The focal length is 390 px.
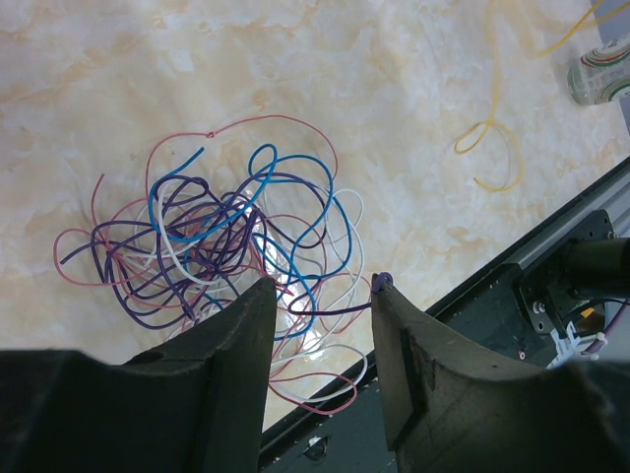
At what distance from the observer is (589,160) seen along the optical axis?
0.480 metres

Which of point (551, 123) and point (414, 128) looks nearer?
point (414, 128)

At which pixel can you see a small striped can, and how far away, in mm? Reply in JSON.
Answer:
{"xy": [600, 69], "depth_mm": 437}

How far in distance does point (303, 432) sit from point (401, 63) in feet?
1.019

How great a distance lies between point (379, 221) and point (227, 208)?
0.127m

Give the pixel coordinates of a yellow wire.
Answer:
(489, 123)

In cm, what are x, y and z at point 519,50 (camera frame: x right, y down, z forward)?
(22.3, -20.8, 42.5)

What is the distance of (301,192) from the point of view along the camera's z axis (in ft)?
0.930

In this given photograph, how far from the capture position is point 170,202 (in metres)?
0.237

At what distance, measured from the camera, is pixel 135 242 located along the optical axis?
0.228 meters

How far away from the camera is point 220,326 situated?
95 millimetres

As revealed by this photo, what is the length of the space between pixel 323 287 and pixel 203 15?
0.206 metres

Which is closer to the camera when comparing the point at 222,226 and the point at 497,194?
the point at 222,226

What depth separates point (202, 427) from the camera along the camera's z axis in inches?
2.50

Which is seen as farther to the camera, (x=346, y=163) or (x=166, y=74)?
(x=346, y=163)

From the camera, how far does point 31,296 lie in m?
0.202

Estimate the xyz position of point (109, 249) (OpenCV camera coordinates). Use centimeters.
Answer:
(-12.0, 0.7, 21.8)

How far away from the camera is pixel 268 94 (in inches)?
10.87

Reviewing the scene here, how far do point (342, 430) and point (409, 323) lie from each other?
222mm
